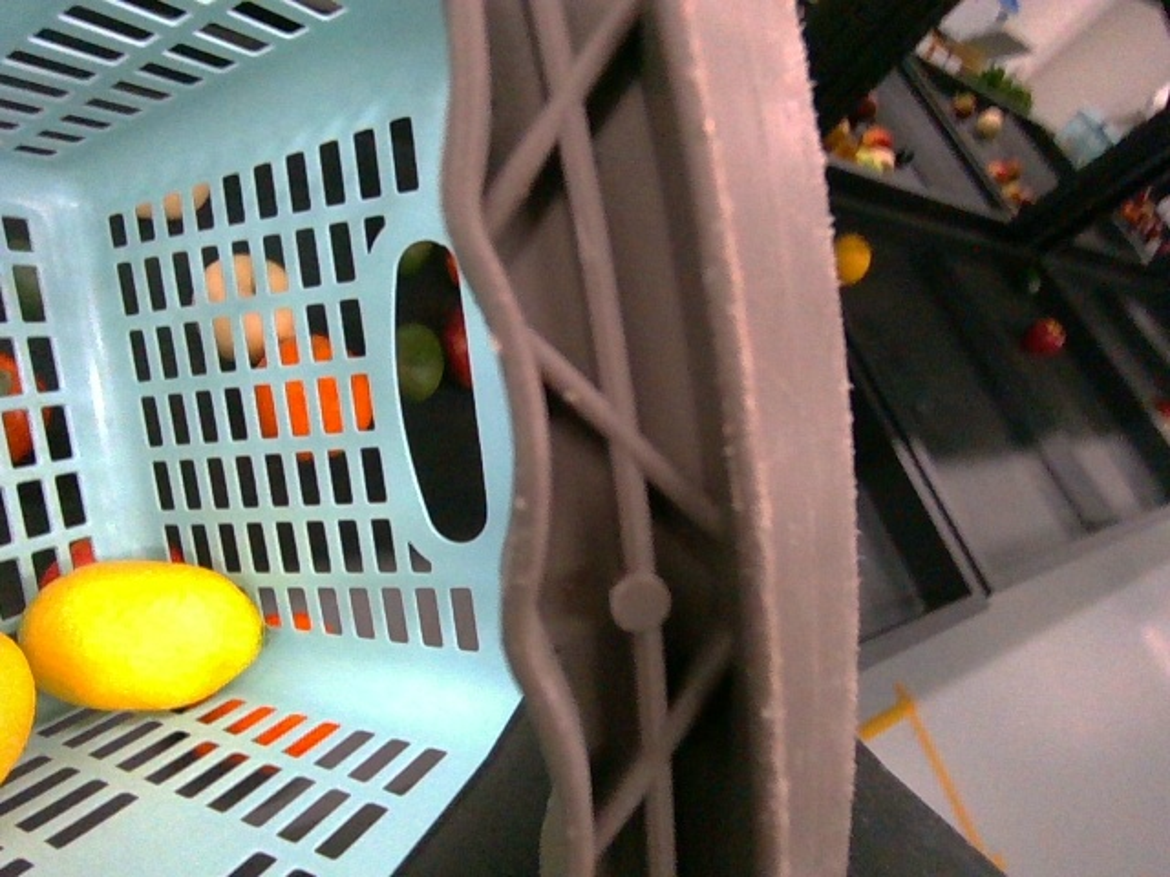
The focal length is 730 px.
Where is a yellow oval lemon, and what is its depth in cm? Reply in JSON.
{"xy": [139, 634], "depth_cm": 26.1}
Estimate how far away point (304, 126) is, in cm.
24.9
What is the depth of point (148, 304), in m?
0.289
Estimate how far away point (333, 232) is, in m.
0.260
